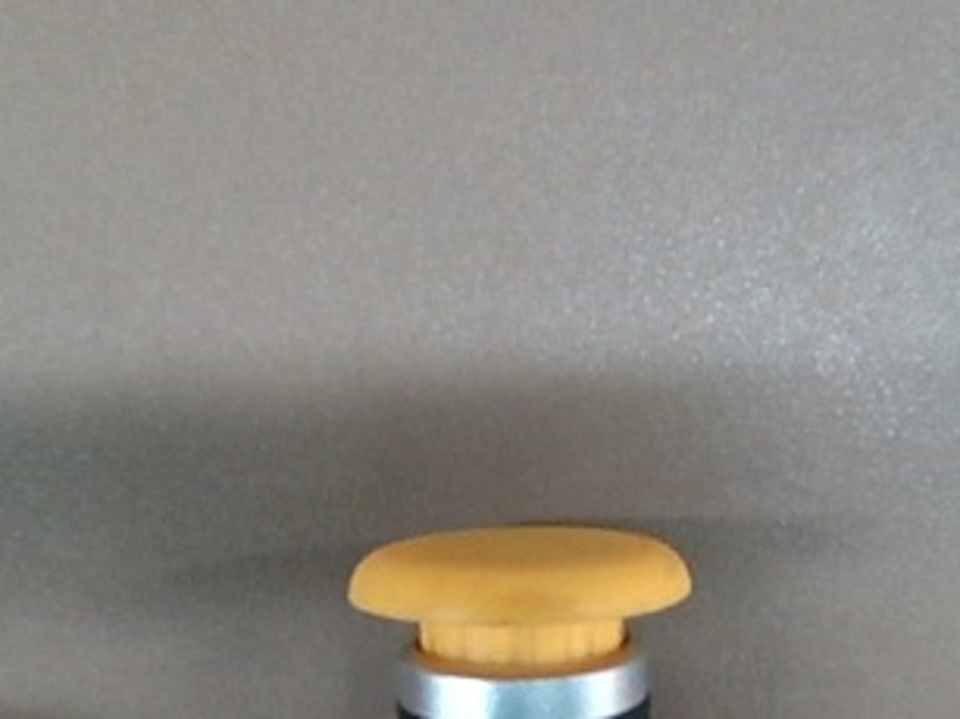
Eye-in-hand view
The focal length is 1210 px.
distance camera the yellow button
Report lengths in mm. ~137 mm.
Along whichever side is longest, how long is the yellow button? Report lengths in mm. ~39 mm.
